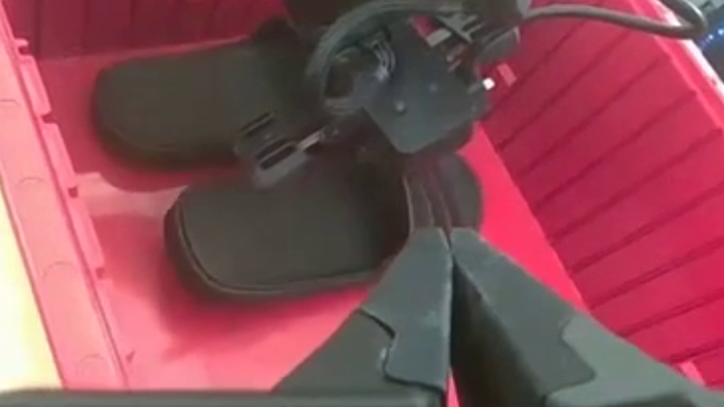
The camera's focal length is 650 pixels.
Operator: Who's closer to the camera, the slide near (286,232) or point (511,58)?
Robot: It looks like the slide near (286,232) is nearer.
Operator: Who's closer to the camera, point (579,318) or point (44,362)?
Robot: It looks like point (579,318) is nearer.
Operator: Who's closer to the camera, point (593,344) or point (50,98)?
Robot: It looks like point (593,344) is nearer.
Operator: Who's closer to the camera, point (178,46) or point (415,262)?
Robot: It looks like point (415,262) is nearer.
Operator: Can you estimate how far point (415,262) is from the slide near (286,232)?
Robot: I'd say 14.3 in.
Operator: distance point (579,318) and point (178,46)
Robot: That's roughly 19.4 in.
